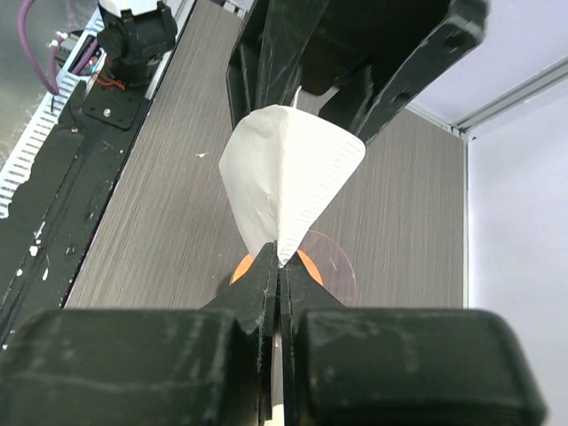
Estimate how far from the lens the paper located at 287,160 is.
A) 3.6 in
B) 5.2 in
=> B
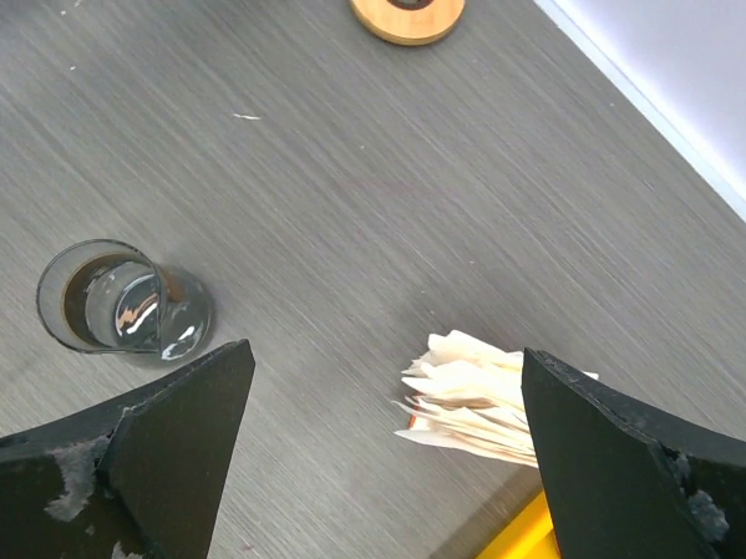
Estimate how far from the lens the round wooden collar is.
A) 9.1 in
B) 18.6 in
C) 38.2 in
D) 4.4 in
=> B
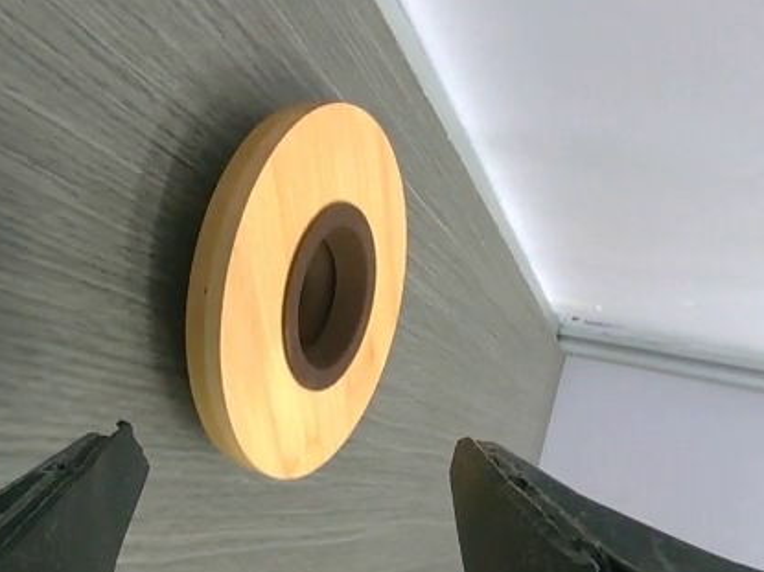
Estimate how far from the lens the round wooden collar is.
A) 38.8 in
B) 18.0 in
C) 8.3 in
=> C
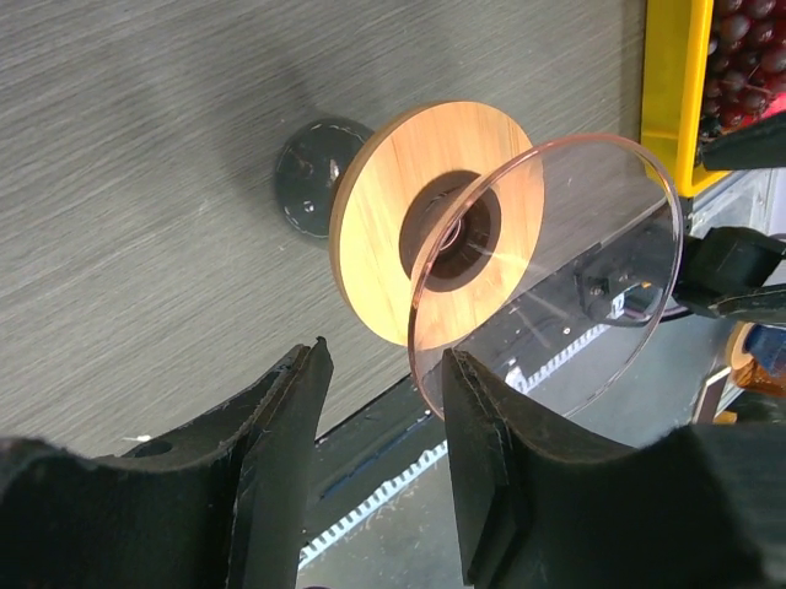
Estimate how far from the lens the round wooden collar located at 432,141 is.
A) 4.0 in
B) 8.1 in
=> B
